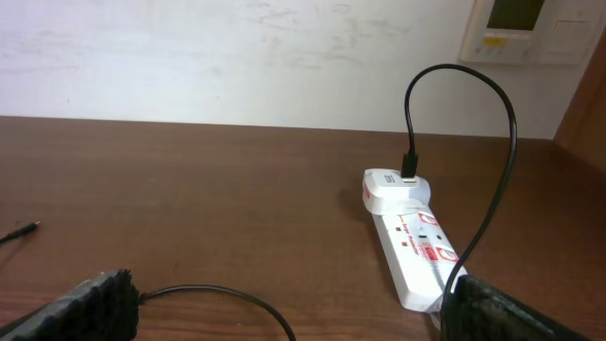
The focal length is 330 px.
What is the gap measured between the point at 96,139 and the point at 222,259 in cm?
35.6

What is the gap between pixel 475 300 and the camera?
0.08 m

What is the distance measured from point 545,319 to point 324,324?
0.23m

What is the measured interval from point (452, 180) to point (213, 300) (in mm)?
381

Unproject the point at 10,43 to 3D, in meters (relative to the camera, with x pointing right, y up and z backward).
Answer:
(-0.476, 0.207, -0.524)

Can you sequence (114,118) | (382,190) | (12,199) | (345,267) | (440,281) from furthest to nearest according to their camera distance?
(114,118) → (12,199) → (382,190) → (345,267) → (440,281)

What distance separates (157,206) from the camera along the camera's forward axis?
15.48 inches

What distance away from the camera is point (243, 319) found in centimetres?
27.4

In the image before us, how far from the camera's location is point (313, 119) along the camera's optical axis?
2.032ft

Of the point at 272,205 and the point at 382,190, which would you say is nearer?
the point at 382,190

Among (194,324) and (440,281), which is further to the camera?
(440,281)

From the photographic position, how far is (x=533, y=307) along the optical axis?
0.31 meters

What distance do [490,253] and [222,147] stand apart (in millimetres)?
397

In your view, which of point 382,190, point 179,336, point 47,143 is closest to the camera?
point 179,336

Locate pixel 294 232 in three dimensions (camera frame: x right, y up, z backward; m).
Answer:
(-0.010, -0.069, -0.373)

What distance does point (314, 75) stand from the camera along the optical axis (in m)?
0.58

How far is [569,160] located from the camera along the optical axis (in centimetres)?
58.7

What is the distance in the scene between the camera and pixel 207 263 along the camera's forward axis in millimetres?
324

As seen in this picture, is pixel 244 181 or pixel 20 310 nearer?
pixel 20 310

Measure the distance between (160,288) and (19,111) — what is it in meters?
0.52

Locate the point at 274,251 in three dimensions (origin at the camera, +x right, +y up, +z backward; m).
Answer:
(-0.029, -0.084, -0.346)

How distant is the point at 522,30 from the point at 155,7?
58.9 centimetres

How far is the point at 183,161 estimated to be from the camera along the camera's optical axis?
489mm
